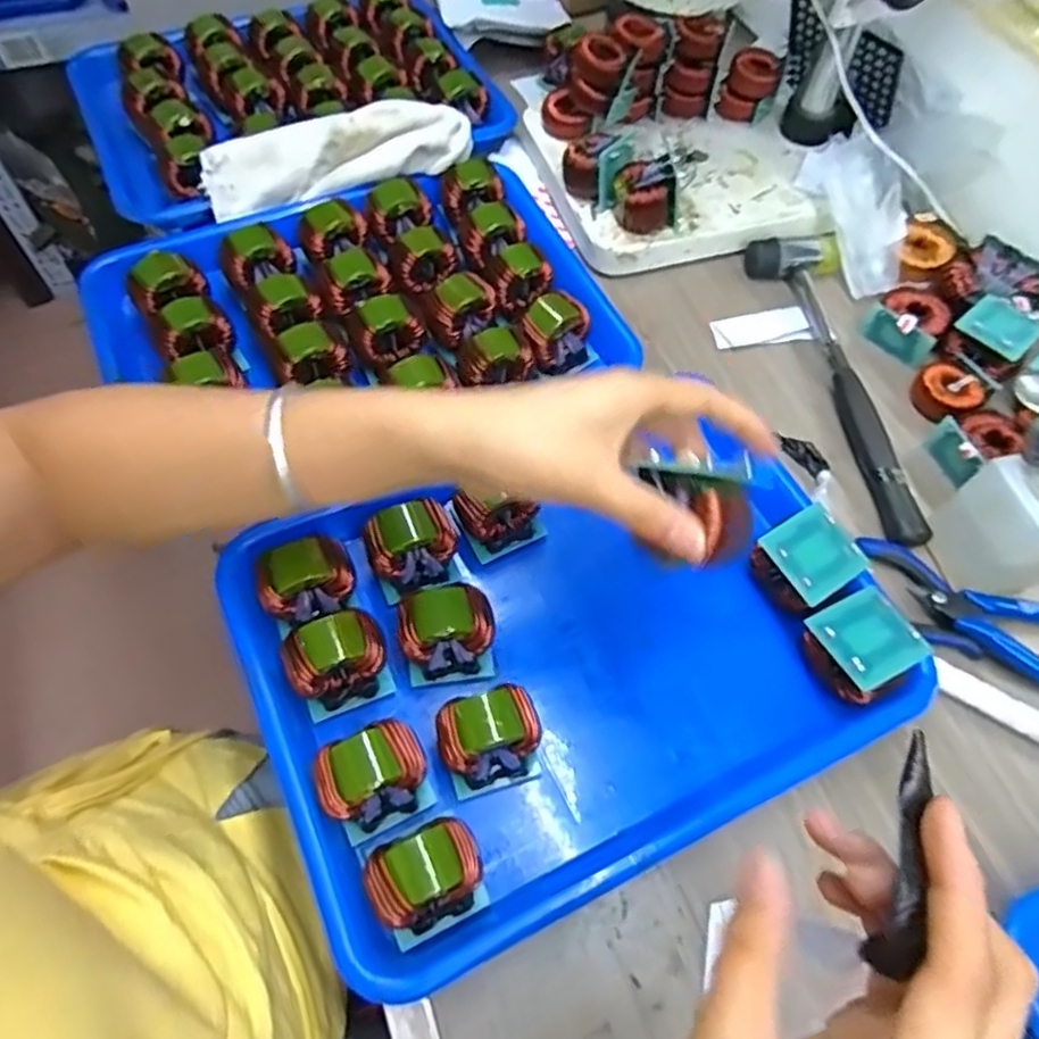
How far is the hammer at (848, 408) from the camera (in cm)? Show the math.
Edge pixels: (769, 240), (929, 541)
Actual size parallel to the image plane ≈ 23.8 cm
Size in the image = √((929 - 769)² + (541 - 240)²) = 341 px
Focal length ≈ 730 px
Depth = focal length × actual size / size in the image = 730 × 23.8 / 341 = 51.0 cm
